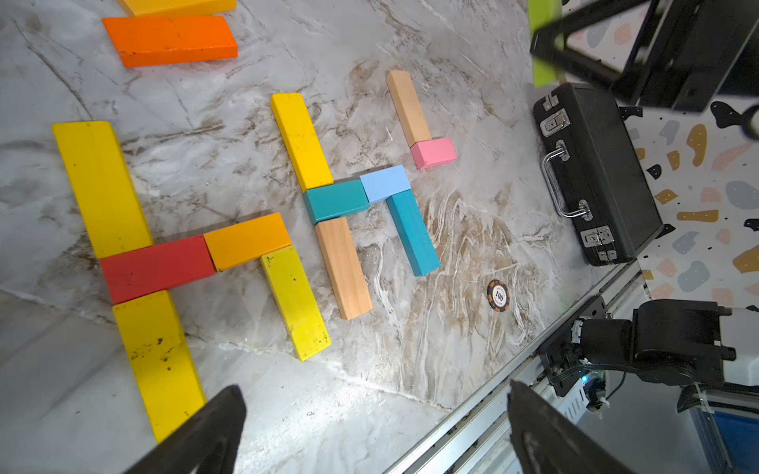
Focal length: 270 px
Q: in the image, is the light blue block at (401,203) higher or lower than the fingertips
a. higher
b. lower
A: a
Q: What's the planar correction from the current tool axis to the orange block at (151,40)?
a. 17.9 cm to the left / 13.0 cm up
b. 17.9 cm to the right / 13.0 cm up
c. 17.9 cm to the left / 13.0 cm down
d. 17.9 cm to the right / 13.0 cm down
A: a
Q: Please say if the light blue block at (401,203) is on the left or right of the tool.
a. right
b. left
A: a
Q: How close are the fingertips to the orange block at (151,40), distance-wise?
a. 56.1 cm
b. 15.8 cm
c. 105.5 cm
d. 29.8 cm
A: d
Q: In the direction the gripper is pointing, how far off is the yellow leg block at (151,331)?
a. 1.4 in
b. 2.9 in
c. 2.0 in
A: b
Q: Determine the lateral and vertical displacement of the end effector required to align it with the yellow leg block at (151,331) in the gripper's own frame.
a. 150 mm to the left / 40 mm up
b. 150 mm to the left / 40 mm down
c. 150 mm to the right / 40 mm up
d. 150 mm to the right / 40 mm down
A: b
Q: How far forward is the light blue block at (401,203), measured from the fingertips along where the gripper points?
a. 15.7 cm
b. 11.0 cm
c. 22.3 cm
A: c
